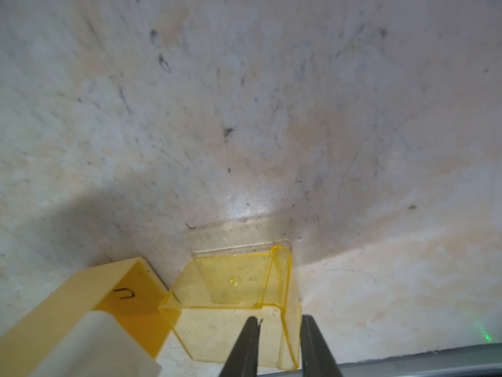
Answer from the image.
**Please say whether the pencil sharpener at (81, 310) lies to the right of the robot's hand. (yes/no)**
no

